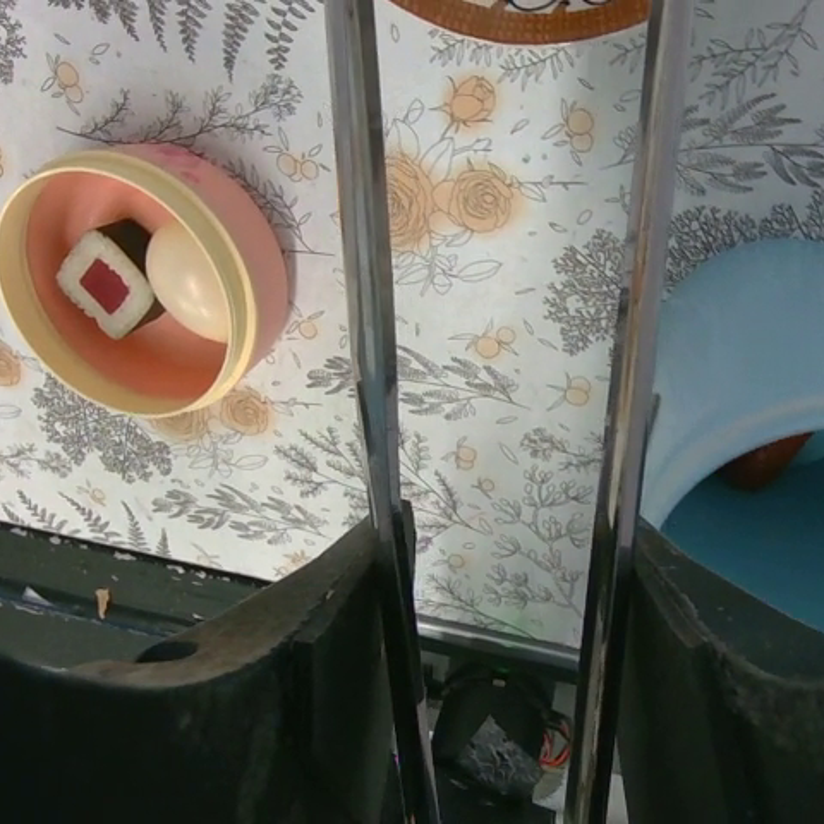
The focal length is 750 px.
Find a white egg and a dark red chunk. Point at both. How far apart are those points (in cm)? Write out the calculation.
White egg: pixel (189, 272), depth: about 30.7 cm
Dark red chunk: pixel (105, 284), depth: about 33.7 cm
Difference in the image plane: about 5.2 cm
Depth difference = 33.7 - 30.7 = 3.0 cm
Straight-line distance = sqrt(difference in the image plane^2 + depth difference^2) = sqrt(5.2^2 + 3.0^2) = 6.0 cm
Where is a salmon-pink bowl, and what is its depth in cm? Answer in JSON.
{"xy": [266, 275], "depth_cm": 32.2}
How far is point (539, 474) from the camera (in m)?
0.375
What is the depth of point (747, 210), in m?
0.298
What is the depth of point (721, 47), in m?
0.274
